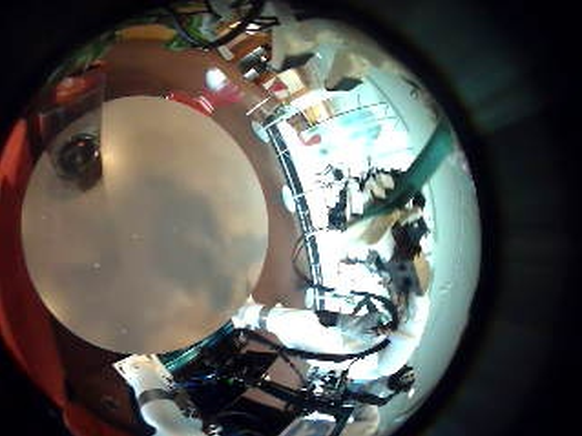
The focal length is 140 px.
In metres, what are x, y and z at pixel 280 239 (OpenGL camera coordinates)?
(-0.168, -0.354, -2.252)

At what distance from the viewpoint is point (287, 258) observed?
7.678 ft

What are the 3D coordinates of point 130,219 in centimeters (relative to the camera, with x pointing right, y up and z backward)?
(-34.0, 1.6, -16.1)

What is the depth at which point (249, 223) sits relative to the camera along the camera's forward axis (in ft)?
1.767

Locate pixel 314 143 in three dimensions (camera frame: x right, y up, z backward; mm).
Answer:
(543, 1445, -2659)

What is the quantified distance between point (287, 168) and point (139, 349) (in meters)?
3.460

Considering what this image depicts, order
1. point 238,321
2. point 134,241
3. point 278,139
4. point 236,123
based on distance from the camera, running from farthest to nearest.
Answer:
point 278,139, point 236,123, point 238,321, point 134,241

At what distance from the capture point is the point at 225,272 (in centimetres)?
37.2

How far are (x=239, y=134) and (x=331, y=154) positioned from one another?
2522 mm

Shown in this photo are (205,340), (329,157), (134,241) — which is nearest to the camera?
(134,241)

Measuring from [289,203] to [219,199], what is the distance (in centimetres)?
254.5

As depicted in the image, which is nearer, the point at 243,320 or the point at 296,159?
the point at 243,320

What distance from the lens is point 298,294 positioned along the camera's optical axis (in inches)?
96.75

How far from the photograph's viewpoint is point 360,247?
210 mm

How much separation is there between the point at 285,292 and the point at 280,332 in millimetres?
1921

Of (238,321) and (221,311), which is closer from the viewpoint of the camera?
(221,311)

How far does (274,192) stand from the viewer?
251.8 centimetres

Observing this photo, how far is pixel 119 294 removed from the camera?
0.093 metres

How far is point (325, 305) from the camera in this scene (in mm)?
2859

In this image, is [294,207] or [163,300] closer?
[163,300]

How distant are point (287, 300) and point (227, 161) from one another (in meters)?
2.222

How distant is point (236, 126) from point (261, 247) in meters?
2.390

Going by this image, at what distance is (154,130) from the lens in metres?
0.249
